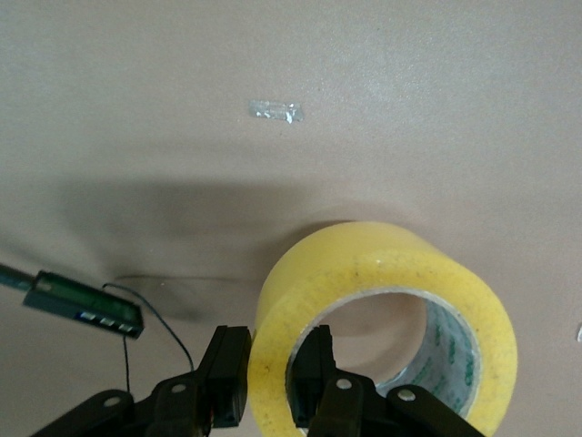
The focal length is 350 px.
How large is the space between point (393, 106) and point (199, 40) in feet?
0.349

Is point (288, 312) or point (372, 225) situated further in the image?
point (372, 225)

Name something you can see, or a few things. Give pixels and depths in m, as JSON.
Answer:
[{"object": "tape", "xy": [381, 272], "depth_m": 0.124}]

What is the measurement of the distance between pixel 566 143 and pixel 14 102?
0.299 metres

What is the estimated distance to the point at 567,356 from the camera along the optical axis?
0.738ft

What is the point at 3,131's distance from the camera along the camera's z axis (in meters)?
0.188

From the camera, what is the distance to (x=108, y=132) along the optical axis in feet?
0.619

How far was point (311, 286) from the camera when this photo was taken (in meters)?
0.124

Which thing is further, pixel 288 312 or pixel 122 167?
pixel 122 167

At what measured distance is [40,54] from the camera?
179 mm

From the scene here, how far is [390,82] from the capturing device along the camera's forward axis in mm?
185

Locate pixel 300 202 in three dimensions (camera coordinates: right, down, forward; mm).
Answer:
(4, -11, 199)

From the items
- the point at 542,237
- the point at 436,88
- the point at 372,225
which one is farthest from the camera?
the point at 542,237

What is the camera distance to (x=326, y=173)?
0.196m

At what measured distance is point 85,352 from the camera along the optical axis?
0.718ft

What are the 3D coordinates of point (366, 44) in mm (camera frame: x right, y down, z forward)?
(37, -92, 181)

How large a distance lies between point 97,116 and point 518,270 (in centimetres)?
25.6

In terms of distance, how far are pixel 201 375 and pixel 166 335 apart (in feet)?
0.377
